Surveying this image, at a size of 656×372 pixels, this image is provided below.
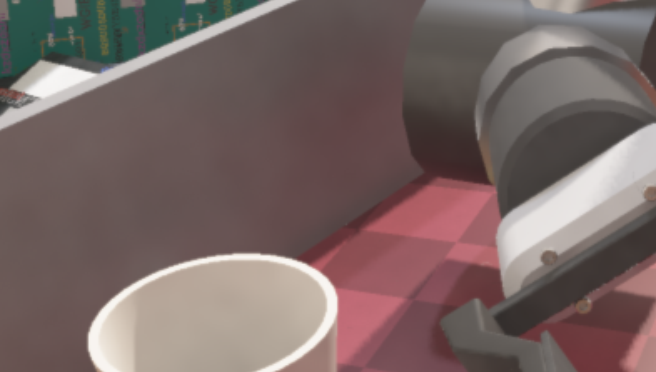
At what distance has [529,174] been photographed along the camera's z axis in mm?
379

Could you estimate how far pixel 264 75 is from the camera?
531 millimetres

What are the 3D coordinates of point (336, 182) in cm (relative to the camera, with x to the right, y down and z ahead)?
(0.4, -0.2, 58.5)

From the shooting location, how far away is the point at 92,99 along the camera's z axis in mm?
464

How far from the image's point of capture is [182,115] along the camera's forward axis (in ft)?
1.642

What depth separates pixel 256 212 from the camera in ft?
1.794

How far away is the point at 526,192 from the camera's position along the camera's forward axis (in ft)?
1.250

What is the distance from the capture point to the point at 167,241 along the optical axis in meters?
0.510

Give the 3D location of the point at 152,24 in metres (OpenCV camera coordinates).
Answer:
(-0.087, -0.081, 0.612)

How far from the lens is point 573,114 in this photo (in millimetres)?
371

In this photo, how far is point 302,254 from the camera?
57.7 cm
